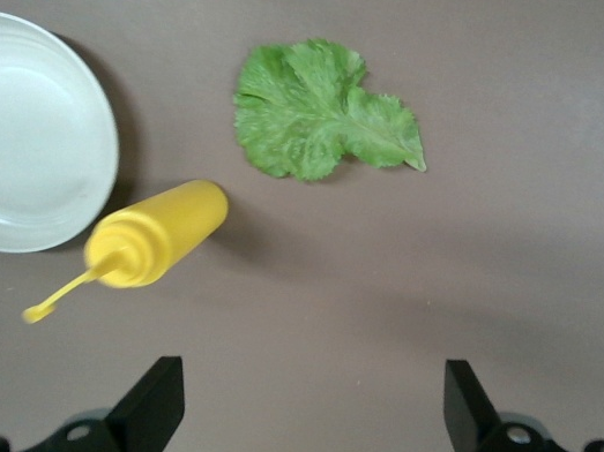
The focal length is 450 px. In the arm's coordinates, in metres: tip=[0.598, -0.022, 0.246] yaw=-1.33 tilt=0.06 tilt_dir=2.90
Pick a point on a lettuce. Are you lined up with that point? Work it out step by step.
Lettuce: pixel (305, 114)
Spot straight below the gripper: (340, 227)
Error right in the picture: about -0.026 m
Error up in the picture: about 0.099 m
Picture right, in the arm's axes = (cos(yaw), sin(yaw)) = (cos(-1.33), sin(-1.33)) = (0.238, -0.971)
Picture up, in the arm's axes = (-sin(yaw), cos(yaw)) = (0.971, 0.238)
Move = error right * picture right + error up * picture up = -0.026 * (0.238, -0.971) + 0.099 * (0.971, 0.238) = (0.090, 0.049) m
Target = tip + move = (0.598, -0.022) + (0.090, 0.049) = (0.688, 0.027) m
Length of the move = sqrt(0.090^2 + 0.049^2) = 0.102 m
Lined up (within 0.02 m)? 0.102 >= 0.02, so no
